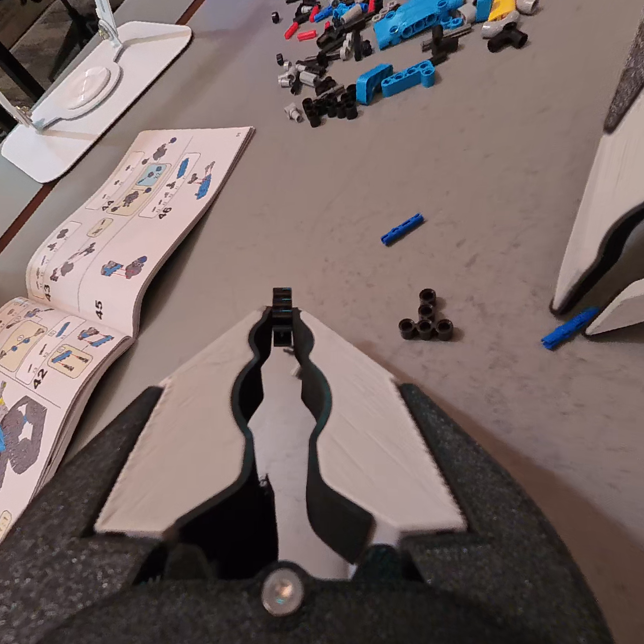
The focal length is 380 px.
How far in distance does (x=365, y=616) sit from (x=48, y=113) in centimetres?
55.4

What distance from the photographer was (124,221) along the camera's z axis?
27.7 centimetres

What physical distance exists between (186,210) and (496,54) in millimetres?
221

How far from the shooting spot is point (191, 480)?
67 millimetres

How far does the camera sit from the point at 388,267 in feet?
0.676

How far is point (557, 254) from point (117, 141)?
1.227 ft

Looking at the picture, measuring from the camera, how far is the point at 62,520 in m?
0.058

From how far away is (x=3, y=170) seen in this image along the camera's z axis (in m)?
0.406

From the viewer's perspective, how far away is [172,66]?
389 mm

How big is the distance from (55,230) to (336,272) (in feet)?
0.788

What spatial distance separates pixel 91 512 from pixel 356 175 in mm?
229

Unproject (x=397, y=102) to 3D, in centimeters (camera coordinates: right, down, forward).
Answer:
(4.7, -14.2, 26.3)

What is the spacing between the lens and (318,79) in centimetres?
29.5

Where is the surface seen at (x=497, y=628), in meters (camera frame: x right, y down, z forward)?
(0.022, 0.039, 0.048)

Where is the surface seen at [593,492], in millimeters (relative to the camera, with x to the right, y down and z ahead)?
(94, 61, 139)

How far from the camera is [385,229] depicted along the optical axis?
218mm

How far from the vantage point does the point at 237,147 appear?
0.943 feet

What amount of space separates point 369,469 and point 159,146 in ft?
1.127
